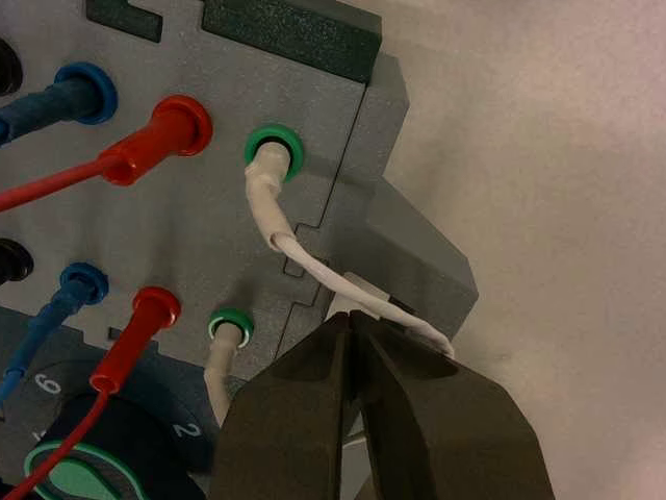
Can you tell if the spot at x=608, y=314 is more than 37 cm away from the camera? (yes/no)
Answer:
no
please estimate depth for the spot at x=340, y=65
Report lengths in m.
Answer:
0.093
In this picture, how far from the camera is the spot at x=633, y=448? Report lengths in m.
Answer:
0.219
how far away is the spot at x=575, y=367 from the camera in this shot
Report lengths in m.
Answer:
0.201
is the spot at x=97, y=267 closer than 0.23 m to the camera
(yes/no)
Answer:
yes
